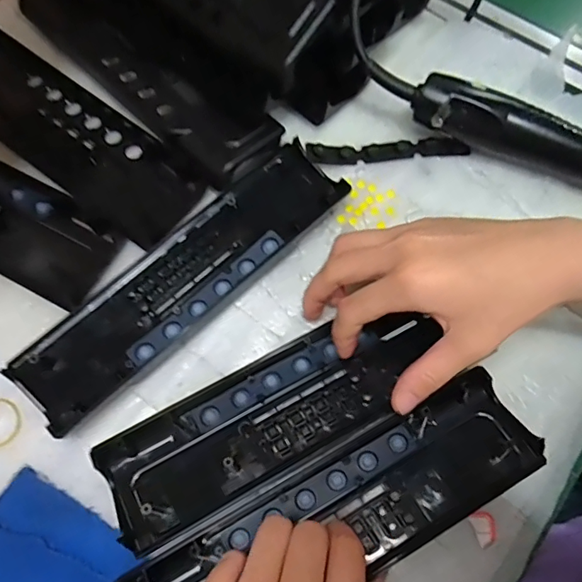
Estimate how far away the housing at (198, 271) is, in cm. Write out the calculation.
Edge pixels: (33, 402), (321, 172)
True size ≈ 25.1 cm
Size in pixels = √((321 - 33)² + (402 - 172)²) = 369 px
Focal length ≈ 490 px
Depth = focal length × true size / size in pixels = 490 × 25.1 / 369 = 33.3 cm
